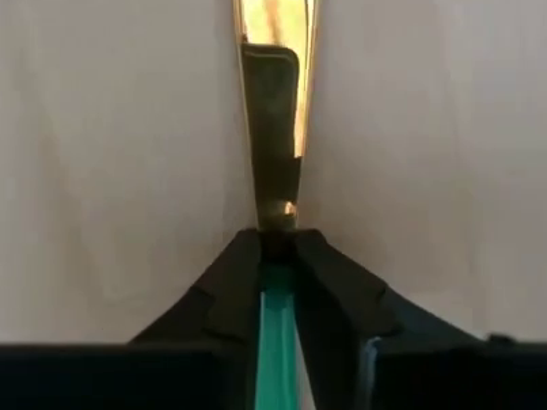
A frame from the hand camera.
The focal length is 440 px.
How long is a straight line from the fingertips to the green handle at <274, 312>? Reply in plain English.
1.5 cm, roughly.
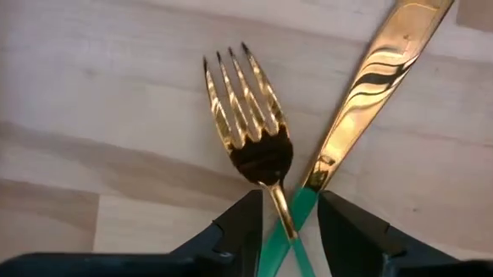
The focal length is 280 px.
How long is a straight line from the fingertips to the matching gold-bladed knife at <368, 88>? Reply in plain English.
5.6 cm, roughly.
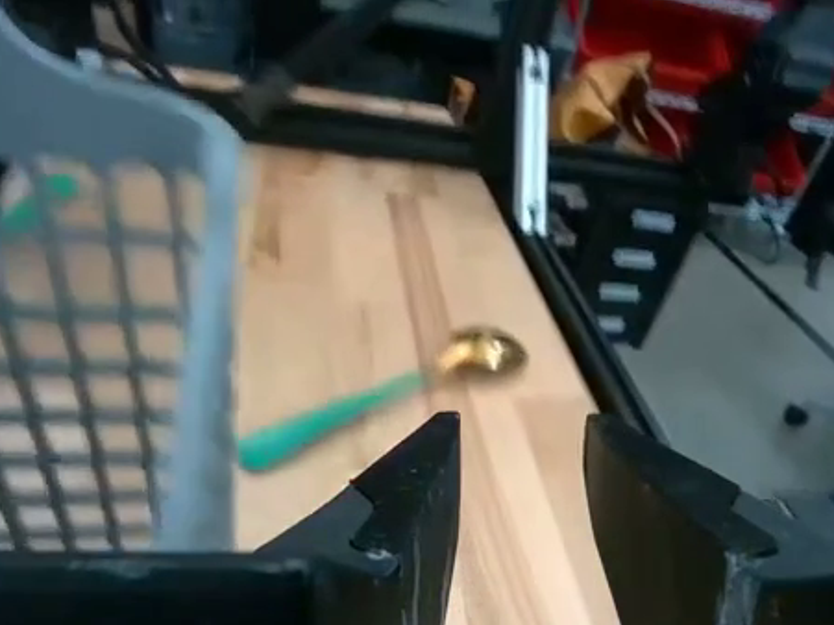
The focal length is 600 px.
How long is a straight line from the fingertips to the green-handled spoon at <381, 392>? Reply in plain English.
17.9 cm, roughly.
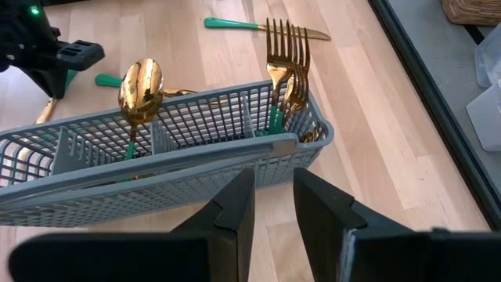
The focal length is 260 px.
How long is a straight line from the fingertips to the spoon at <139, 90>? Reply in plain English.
20.6 cm, roughly.
